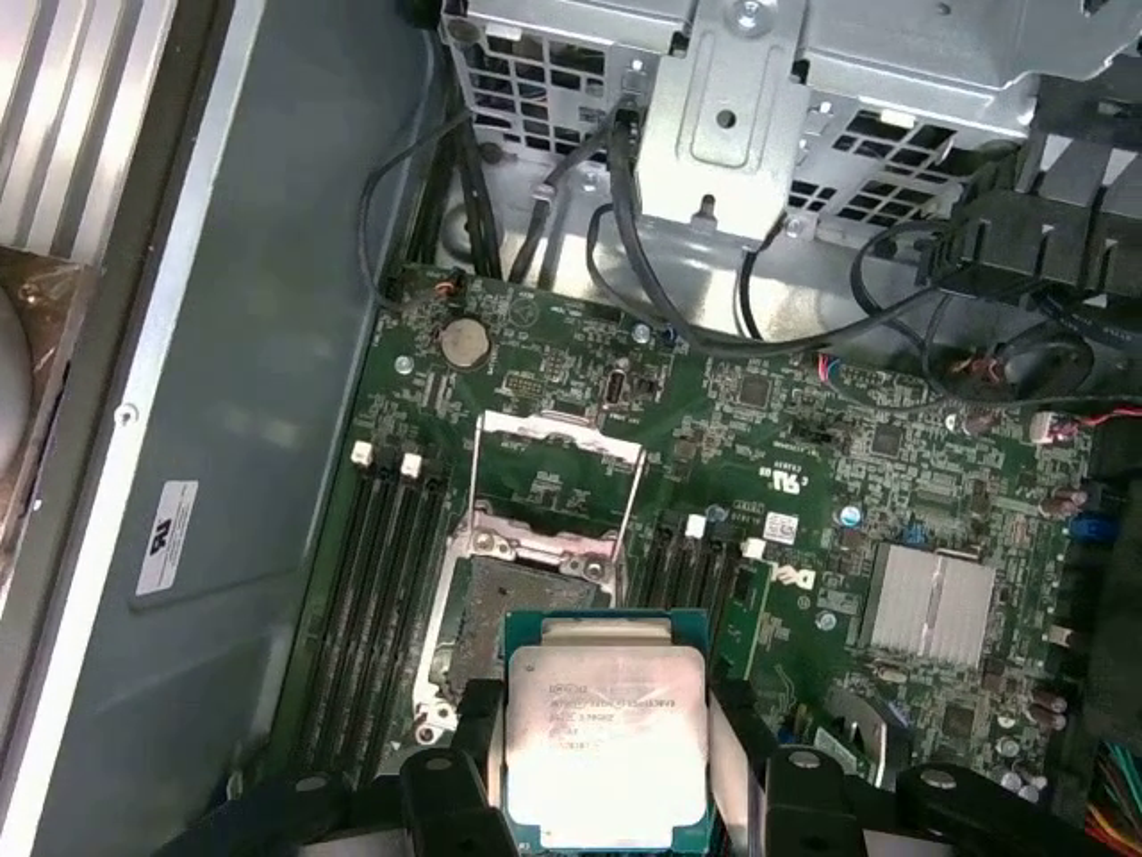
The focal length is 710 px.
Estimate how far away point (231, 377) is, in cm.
19.9
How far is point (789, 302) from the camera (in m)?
0.313
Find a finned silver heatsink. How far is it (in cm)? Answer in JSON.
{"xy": [926, 607], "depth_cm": 27.9}
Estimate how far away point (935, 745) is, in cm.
28.5
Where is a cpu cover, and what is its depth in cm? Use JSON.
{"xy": [532, 543], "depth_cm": 28.5}
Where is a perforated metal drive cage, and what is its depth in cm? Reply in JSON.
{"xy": [752, 90], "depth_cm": 22.1}
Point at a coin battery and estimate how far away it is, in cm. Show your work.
Position in the image: (466, 340)
Edge pixels: (459, 317), (472, 368)
Span in pixels = sqrt((472 - 459)^2 + (368 - 317)^2) = 53 px
True span ≈ 2.2 cm
Distance from the camera = focal length * true span / span in pixels = 710 * 2.2 / 53 = 29.5 cm
